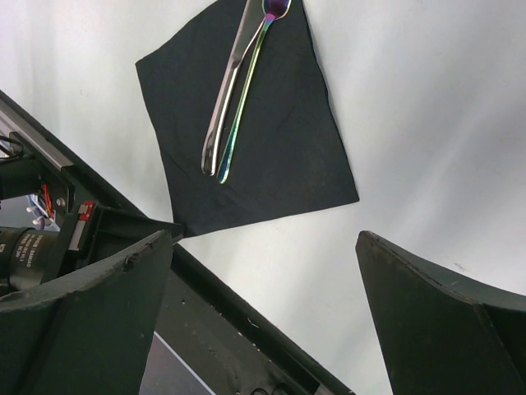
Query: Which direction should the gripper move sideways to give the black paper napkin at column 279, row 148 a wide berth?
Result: left
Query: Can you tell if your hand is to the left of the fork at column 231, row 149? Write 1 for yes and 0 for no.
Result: 0
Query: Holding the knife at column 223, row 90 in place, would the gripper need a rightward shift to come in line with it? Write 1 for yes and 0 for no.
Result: 0
